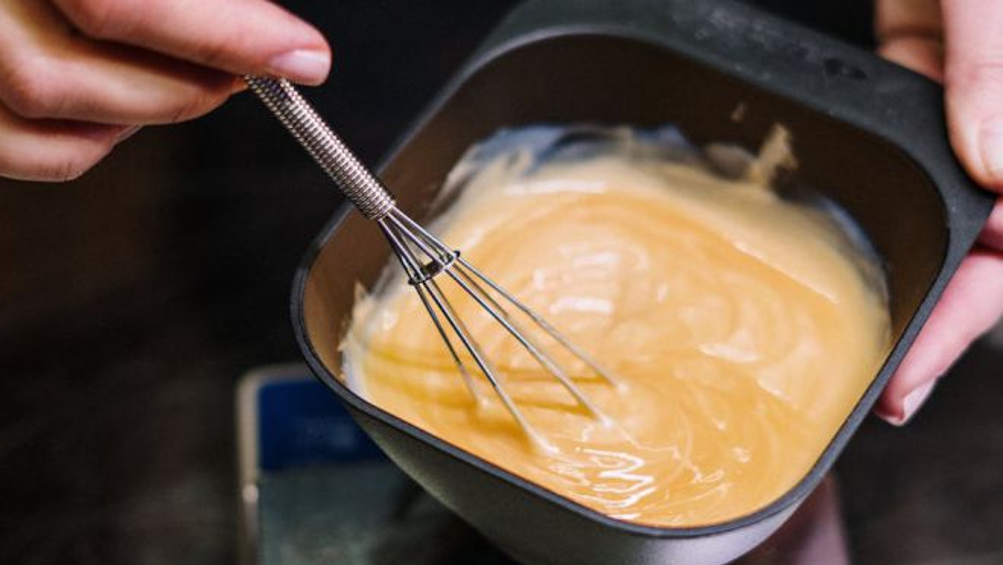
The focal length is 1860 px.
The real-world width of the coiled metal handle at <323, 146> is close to 0.008 m.
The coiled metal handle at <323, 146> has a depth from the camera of 0.447 m.
